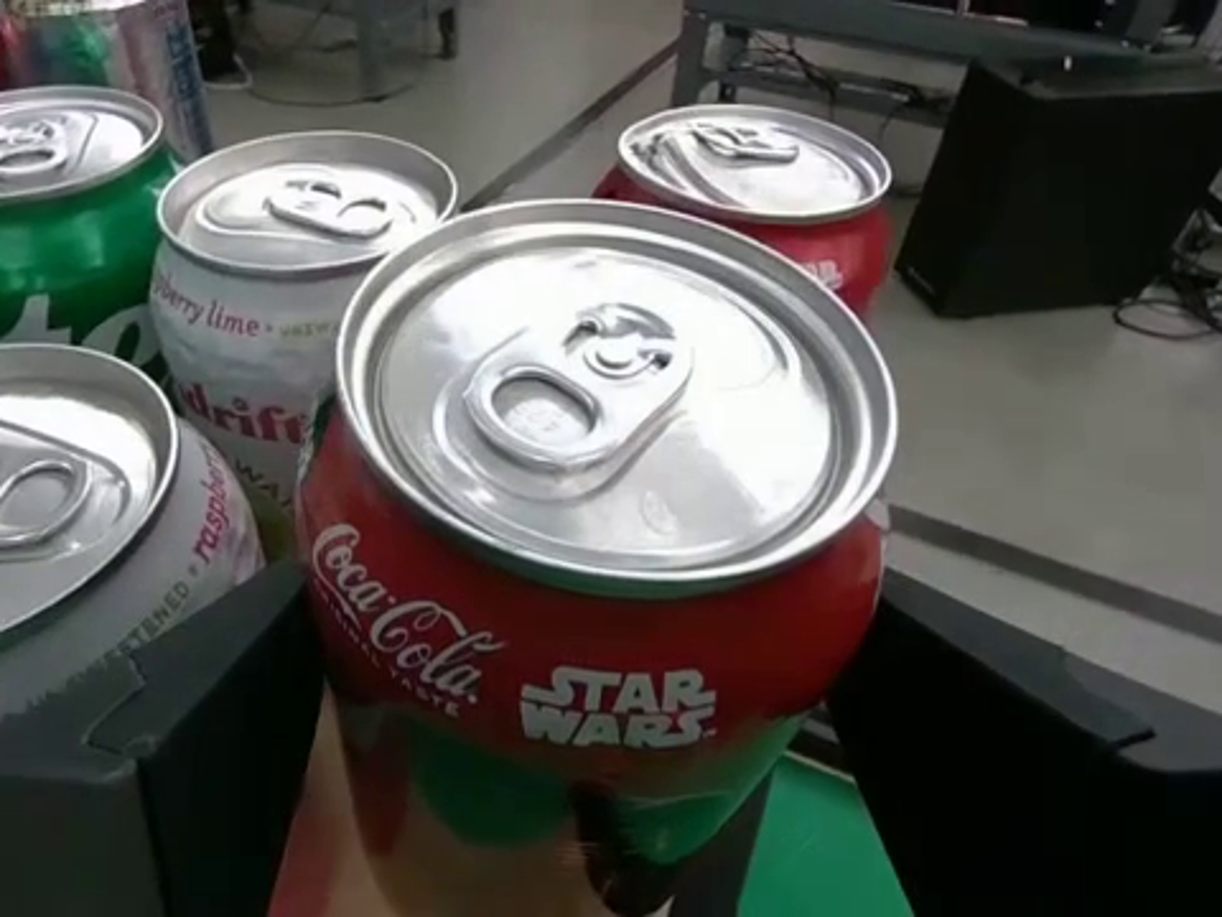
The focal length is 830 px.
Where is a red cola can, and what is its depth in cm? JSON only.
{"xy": [602, 444], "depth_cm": 7.4}
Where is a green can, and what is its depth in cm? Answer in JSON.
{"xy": [24, 174], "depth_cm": 15.5}
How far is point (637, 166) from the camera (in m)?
0.160
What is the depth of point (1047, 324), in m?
2.092
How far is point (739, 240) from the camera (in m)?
0.092
